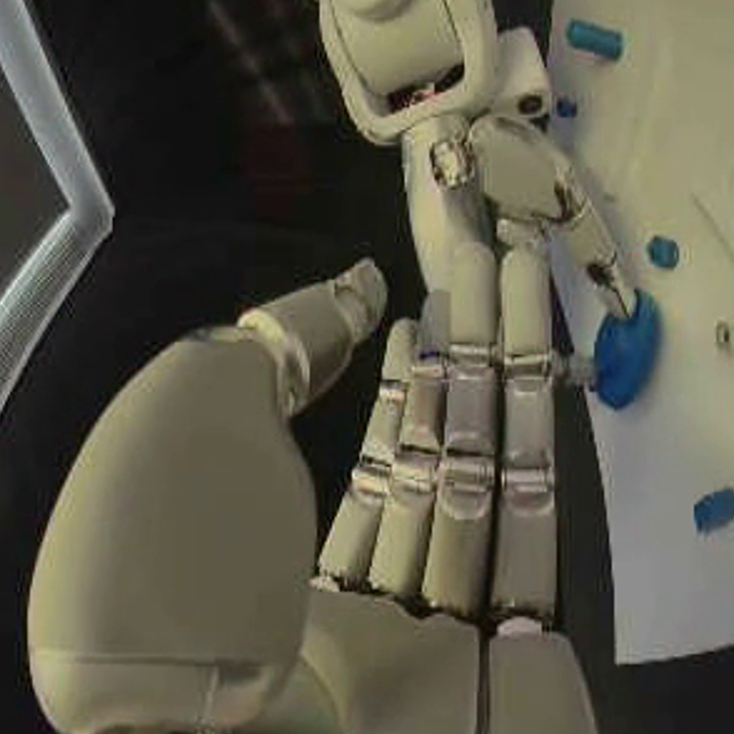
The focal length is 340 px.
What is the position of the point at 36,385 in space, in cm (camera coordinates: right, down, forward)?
(-134.3, 4.0, 93.5)

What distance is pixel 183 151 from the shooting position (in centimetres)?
127.0

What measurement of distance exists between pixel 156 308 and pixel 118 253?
0.595 m

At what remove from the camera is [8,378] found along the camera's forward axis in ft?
2.833

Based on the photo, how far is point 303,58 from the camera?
3.223ft

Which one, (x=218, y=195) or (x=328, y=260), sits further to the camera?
(x=218, y=195)

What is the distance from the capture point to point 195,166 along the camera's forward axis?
131.1cm

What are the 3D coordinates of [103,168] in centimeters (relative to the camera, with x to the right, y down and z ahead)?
(-141.5, -93.6, 137.6)

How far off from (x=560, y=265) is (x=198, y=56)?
1390 mm

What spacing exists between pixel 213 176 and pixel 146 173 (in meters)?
0.439

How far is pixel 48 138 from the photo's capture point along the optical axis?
1.085m

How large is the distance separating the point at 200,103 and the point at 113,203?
2.937 feet

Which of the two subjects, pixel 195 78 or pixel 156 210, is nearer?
pixel 195 78

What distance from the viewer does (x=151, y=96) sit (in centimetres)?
110.8

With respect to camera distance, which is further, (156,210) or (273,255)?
(156,210)

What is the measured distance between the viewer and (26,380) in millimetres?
948

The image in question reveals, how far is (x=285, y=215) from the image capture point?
43.66 inches
